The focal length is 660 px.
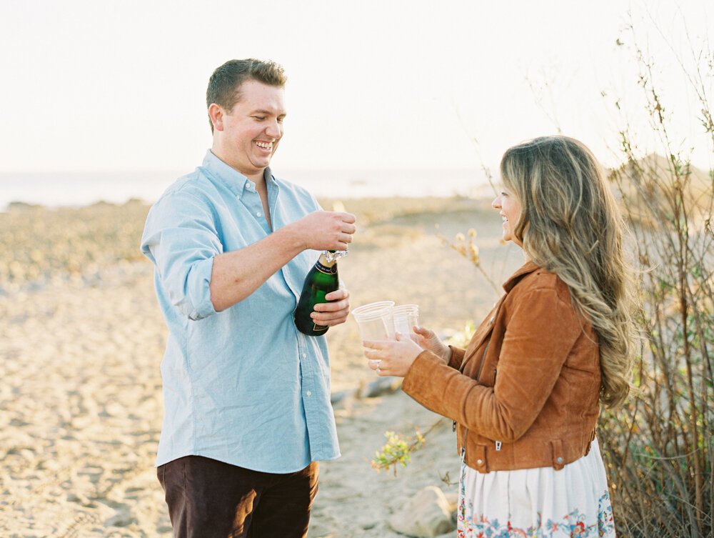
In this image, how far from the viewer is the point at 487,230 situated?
70.3 feet

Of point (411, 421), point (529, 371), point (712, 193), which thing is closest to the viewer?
point (529, 371)

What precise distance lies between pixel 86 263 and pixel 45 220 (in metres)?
10.2

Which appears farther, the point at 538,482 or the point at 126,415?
the point at 126,415

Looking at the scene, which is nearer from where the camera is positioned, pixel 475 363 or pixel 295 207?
pixel 475 363

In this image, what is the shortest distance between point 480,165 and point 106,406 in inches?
193

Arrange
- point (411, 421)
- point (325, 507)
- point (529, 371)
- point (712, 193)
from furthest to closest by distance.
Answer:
point (411, 421)
point (325, 507)
point (712, 193)
point (529, 371)

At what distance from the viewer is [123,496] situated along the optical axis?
470cm

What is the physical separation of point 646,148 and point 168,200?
2.02m

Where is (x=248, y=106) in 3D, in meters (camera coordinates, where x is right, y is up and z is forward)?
(-0.42, 0.63, 2.56)

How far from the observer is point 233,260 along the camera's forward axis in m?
2.13

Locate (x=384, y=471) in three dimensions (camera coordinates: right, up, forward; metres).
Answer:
(0.21, -1.58, 5.13)

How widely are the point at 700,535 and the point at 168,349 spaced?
239cm

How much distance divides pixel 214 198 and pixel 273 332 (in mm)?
550

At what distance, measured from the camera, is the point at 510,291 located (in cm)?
208

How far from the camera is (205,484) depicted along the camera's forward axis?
238 cm

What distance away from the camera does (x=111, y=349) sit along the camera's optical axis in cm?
849

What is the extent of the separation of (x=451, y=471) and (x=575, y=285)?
3.26m

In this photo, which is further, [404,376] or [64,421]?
[64,421]

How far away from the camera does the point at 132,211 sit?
28375 mm

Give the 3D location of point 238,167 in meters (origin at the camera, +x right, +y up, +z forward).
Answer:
(-0.48, 0.41, 2.67)

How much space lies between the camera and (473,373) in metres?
2.17

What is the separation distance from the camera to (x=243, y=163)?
2.64 metres
